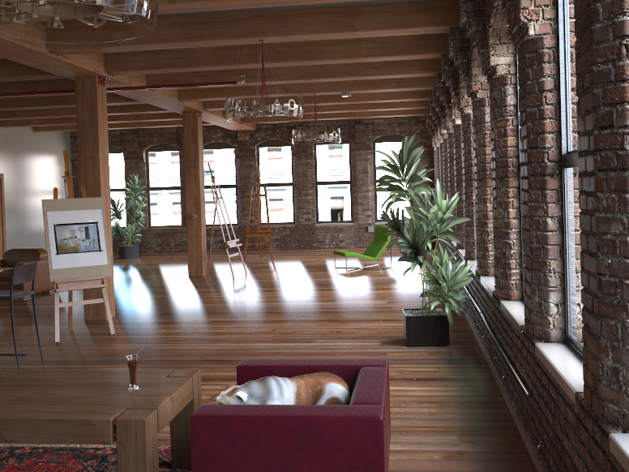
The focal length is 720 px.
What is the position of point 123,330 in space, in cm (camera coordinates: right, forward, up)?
(-223, 846, -110)

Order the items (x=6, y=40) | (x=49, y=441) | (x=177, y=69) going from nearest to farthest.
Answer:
(x=49, y=441) → (x=6, y=40) → (x=177, y=69)

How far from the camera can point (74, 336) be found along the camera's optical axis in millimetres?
8221

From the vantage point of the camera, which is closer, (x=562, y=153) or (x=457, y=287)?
(x=562, y=153)

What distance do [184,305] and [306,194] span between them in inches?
325

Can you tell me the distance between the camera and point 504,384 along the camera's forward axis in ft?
17.9

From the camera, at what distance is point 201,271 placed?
13.5m

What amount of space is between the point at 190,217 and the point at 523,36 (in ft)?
32.8

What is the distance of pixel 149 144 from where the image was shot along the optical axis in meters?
18.4

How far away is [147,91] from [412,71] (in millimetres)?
3831

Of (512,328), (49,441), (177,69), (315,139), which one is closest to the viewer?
(49,441)

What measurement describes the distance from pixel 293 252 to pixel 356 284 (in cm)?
626

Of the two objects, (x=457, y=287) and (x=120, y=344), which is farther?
(x=120, y=344)

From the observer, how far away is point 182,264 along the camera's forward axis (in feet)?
51.8

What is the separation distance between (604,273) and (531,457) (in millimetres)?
1911

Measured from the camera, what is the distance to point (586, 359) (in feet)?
9.50

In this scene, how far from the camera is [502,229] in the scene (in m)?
5.52

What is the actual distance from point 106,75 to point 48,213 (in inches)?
78.1

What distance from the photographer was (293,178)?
59.4ft

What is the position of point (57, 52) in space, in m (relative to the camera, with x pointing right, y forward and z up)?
(-2.73, 7.56, 1.95)

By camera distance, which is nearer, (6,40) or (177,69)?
(6,40)

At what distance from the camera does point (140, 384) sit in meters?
3.96

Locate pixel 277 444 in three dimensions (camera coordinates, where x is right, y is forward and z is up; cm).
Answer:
(-16, 320, -91)
